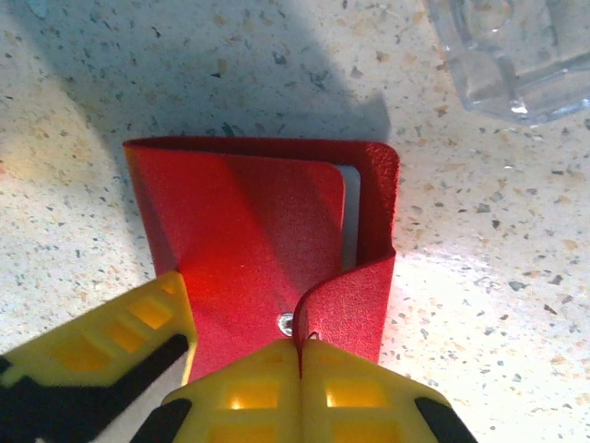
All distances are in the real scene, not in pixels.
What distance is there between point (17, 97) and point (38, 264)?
0.258 ft

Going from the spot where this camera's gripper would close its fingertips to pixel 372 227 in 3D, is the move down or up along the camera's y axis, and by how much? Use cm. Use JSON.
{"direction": "up", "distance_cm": 3.4}

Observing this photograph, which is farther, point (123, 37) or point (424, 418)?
point (123, 37)

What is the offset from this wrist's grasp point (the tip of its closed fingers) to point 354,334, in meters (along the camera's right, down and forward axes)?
(0.017, -0.001, 0.019)

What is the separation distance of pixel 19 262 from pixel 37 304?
25mm

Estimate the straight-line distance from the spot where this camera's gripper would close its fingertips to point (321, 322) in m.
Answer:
0.01

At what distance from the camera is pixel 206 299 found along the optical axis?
4.85 inches

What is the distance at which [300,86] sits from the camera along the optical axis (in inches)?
3.90

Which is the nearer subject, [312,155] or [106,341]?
[106,341]

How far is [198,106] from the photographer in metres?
0.11

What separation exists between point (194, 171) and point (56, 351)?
0.183ft

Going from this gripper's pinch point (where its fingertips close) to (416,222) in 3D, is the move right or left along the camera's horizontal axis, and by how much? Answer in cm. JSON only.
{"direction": "right", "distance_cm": 3.4}

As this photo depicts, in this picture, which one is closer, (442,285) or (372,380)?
(372,380)

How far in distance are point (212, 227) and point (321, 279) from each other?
1.45 inches

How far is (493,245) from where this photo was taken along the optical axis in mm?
102

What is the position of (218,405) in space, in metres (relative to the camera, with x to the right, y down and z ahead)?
(-0.014, 0.032, 0.064)

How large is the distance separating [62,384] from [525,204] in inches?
4.50

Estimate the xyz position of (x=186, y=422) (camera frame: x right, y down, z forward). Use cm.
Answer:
(-1.7, 3.1, 5.7)

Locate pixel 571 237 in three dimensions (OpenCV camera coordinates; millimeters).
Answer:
(73, 3, 95)

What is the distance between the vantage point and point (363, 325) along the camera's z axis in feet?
0.37

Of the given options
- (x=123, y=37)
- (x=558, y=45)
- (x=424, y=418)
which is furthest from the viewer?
(x=123, y=37)

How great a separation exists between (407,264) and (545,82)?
59 millimetres

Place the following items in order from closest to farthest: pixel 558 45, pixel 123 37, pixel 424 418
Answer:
pixel 424 418, pixel 558 45, pixel 123 37

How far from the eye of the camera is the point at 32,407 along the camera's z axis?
0.06 m

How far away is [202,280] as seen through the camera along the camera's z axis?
4.74 inches

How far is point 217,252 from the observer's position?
114 millimetres

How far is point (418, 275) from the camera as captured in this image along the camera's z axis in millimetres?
113
